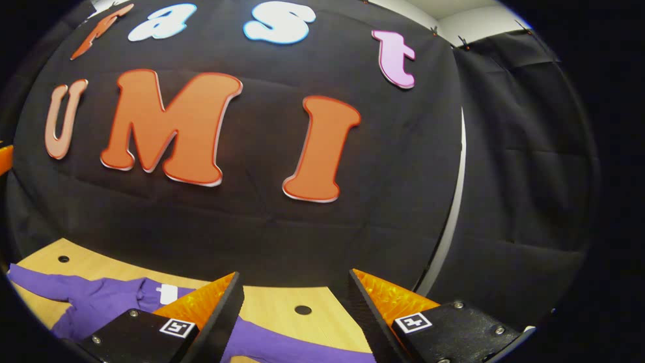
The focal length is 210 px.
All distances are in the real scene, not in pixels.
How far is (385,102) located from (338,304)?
75.3cm

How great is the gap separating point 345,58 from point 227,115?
0.377 metres

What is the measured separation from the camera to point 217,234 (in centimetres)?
49.9

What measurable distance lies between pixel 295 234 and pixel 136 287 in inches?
20.21

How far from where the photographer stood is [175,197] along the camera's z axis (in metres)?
0.424

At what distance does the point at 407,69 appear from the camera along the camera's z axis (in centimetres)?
59.2

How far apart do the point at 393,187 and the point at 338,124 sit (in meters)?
0.286

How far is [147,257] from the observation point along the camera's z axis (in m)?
0.444

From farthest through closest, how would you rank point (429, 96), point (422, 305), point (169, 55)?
1. point (429, 96)
2. point (169, 55)
3. point (422, 305)

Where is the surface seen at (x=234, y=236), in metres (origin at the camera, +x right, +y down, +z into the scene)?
(-0.238, 0.174, 0.518)

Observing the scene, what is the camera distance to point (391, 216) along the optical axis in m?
0.664

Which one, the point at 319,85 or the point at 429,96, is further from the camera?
the point at 429,96

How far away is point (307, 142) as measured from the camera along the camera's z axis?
510 mm

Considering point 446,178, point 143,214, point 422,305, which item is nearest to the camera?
point 422,305

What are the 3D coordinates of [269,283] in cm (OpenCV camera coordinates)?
(-17.0, 40.3, 62.6)

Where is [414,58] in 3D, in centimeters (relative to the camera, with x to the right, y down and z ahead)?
(36.8, -51.2, 60.1)

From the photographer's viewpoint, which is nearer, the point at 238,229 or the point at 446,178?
the point at 238,229

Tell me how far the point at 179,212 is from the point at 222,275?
28.7cm

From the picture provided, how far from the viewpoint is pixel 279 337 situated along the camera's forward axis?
1.225 feet

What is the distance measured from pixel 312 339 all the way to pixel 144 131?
2.380ft

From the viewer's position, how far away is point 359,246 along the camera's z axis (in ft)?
2.185

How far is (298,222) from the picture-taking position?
56.7 cm
